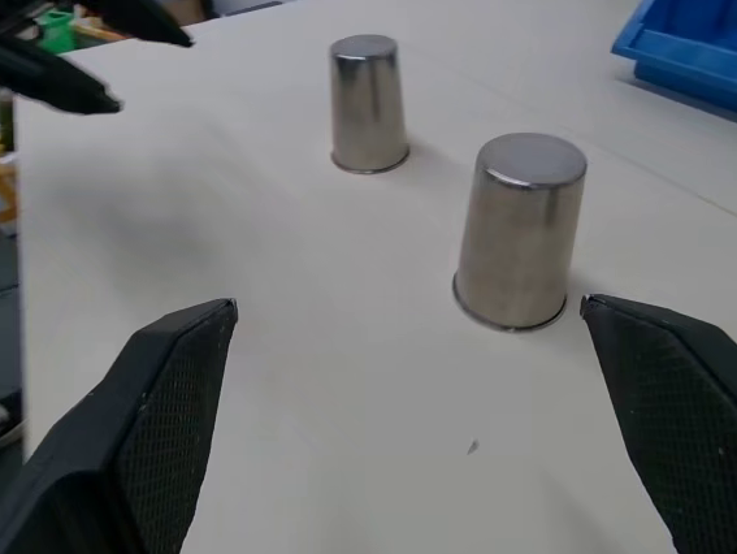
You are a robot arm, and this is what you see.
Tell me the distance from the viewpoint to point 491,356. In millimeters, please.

249 millimeters

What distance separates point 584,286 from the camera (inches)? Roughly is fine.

11 inches

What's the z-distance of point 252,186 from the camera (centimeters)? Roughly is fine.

36 centimeters

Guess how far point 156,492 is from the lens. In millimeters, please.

64 millimeters

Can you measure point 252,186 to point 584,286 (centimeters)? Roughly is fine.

23 centimeters

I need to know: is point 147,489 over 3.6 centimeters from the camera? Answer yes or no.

Yes

